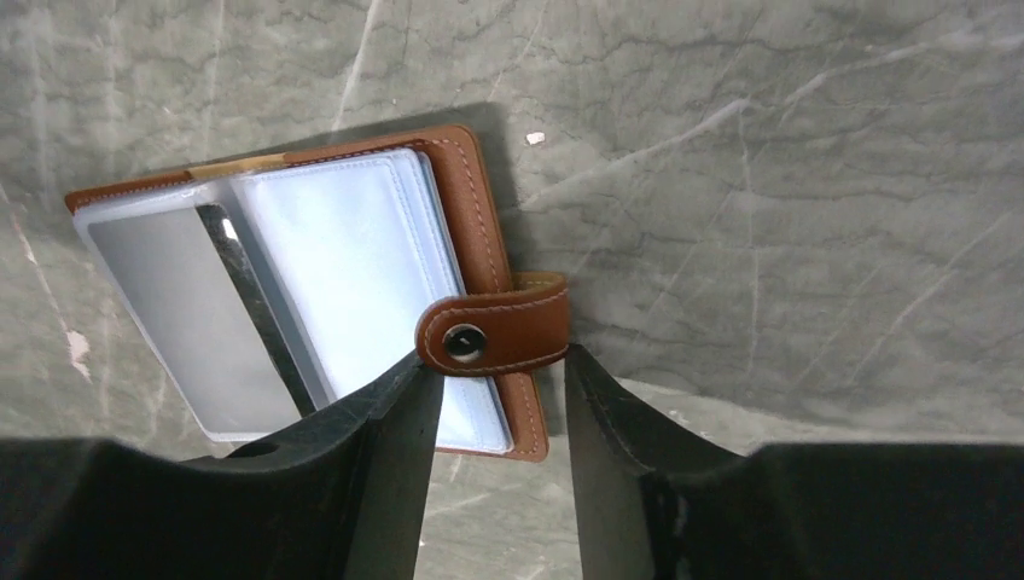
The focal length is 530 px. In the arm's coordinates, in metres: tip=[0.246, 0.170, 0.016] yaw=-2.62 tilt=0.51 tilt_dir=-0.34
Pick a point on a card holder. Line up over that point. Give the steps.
Card holder: at (513, 305)
Spot straight below the gripper: (512, 337)
Error right in the image ≈ 0.009 m
Error up in the image ≈ 0.025 m
Image right, in the arm's axes = (cos(yaw), sin(yaw)) = (cos(-2.62), sin(-2.62)) = (-0.867, -0.498)
Image up, in the arm's axes = (-sin(yaw), cos(yaw)) = (0.498, -0.867)
Move = error right * image right + error up * image up = 0.009 * (-0.867, -0.498) + 0.025 * (0.498, -0.867) = (0.005, -0.026) m
Target = tip + move = (0.246, 0.170) + (0.005, -0.026) = (0.251, 0.144) m
Length of the move = sqrt(0.005^2 + (-0.026)^2) = 0.026 m
Lined up before moving (within 0.02 m)? 0.026 >= 0.02, so no
